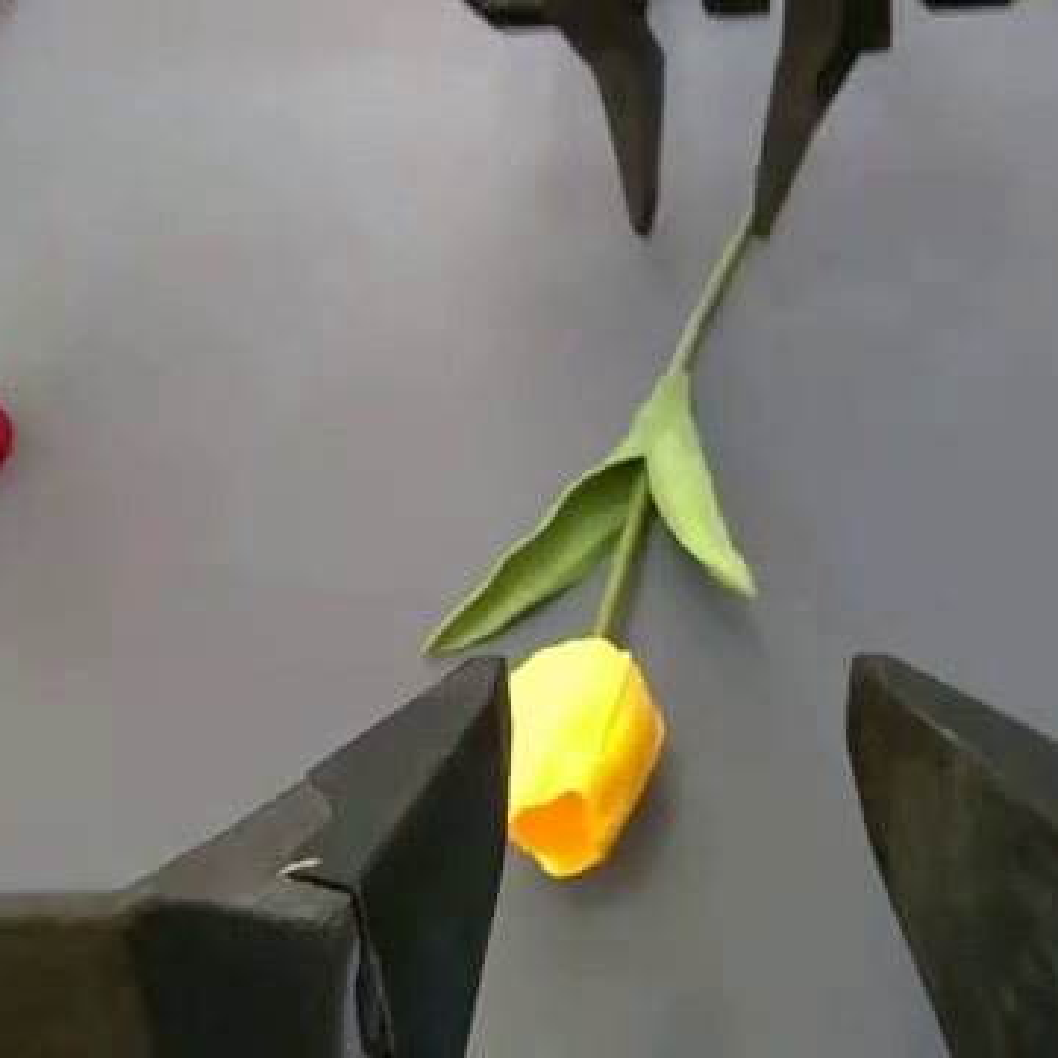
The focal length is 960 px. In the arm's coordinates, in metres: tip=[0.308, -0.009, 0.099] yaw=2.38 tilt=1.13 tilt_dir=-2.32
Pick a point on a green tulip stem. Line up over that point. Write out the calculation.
Green tulip stem: at (612, 612)
Spot straight below the gripper: (657, 1012)
Error right in the picture ~ -0.007 m
Error up in the picture ~ 0.094 m
Picture right, in the arm's axes = (cos(yaw), sin(yaw)) = (cos(2.38), sin(2.38)) = (-0.724, 0.690)
Picture up, in the arm's axes = (-sin(yaw), cos(yaw)) = (-0.690, -0.724)
Move = error right * picture right + error up * picture up = -0.007 * (-0.724, 0.690) + 0.094 * (-0.690, -0.724) = (-0.060, -0.073) m
Target = tip + move = (0.308, -0.009) + (-0.060, -0.073) = (0.248, -0.082) m
Length of the move = sqrt((-0.060)**2 + (-0.073)**2) = 0.094 m
Already lined up (within 0.02 m)? 0.094 >= 0.02, so no
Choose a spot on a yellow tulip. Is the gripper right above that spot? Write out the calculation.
Yellow tulip: at (586, 718)
Spot straight below the gripper: (657, 1012)
Error right in the picture ~ -0.013 m
Error up in the picture ~ 0.043 m
Picture right, in the arm's axes = (cos(yaw), sin(yaw)) = (cos(2.38), sin(2.38)) = (-0.724, 0.690)
Picture up, in the arm's axes = (-sin(yaw), cos(yaw)) = (-0.690, -0.724)
Move = error right * picture right + error up * picture up = -0.013 * (-0.724, 0.690) + 0.043 * (-0.690, -0.724) = (-0.020, -0.040) m
Target = tip + move = (0.308, -0.009) + (-0.020, -0.040) = (0.288, -0.049) m
Length of the move = sqrt((-0.020)**2 + (-0.040)**2) = 0.045 m
Lined up (within 0.02 m)? 0.045 >= 0.02, so no
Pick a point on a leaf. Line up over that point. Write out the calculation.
Leaf: at (565, 545)
Spot straight below the gripper: (657, 1012)
Error right in the picture ~ -0.019 m
Error up in the picture ~ 0.116 m
Picture right, in the arm's axes = (cos(yaw), sin(yaw)) = (cos(2.38), sin(2.38)) = (-0.724, 0.690)
Picture up, in the arm's axes = (-sin(yaw), cos(yaw)) = (-0.690, -0.724)
Move = error right * picture right + error up * picture up = -0.019 * (-0.724, 0.690) + 0.116 * (-0.690, -0.724) = (-0.066, -0.097) m
Target = tip + move = (0.308, -0.009) + (-0.066, -0.097) = (0.242, -0.106) m
Length of the move = sqrt((-0.066)**2 + (-0.097)**2) = 0.117 m
Already lined up (within 0.02 m)? 0.117 >= 0.02, so no
